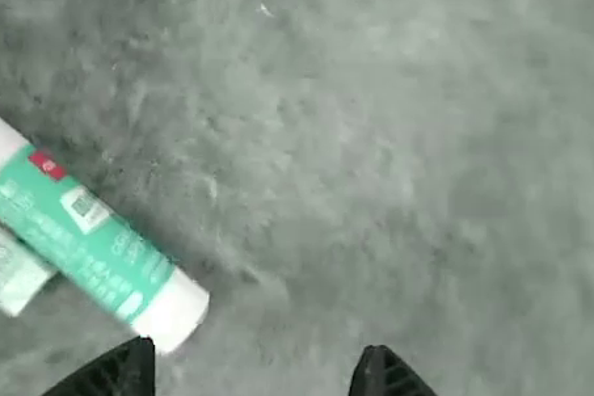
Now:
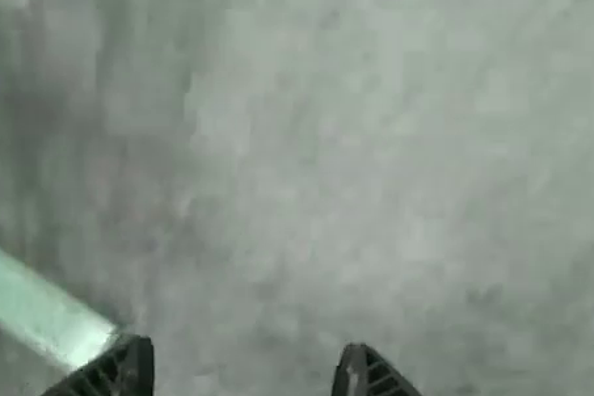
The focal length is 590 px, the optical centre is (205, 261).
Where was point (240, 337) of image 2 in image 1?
[205, 259]
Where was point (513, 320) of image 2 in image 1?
[491, 279]
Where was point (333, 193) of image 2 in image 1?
[340, 108]
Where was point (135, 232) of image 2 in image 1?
[98, 119]
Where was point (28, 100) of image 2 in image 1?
out of view
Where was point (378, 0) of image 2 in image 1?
out of view
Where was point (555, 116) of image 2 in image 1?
out of view
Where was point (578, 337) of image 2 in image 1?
[549, 305]
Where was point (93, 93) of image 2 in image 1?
out of view
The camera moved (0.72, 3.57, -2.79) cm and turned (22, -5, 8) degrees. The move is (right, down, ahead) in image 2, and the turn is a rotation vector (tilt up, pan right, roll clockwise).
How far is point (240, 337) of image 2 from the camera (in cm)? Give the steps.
In image 1: (205, 259)
Lens distortion: small
With the camera's turn undone = (205, 259) rotated by (-22, 5, -8) degrees = (276, 493)
Disparity in y = 493 - 337 = 156 px
Pixels from centre = 493 - 261 = 232 px
Depth = (focal length · move down - pixels from centre · move ahead) / disparity = (590 · 3.57 - 232 · (-2.79)) / 156 = (2106.3 - (-647.28)) / 156 = 2753.58 / 156 = 17.7 cm
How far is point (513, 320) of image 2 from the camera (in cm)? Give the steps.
In image 1: (491, 279)
Lens distortion: small
With the camera's turn undone = (491, 279) rotated by (-22, 5, -8) degrees = (601, 475)
Disparity in y = 475 - 320 = 155 px
Pixels from centre = 475 - 261 = 214 px
Depth = (focal length · move down - pixels from centre · move ahead) / disparity = (590 · 3.57 - 214 · (-2.79)) / 155 = (2106.3 - (-597.06)) / 155 = 2703.36 / 155 = 17.4 cm
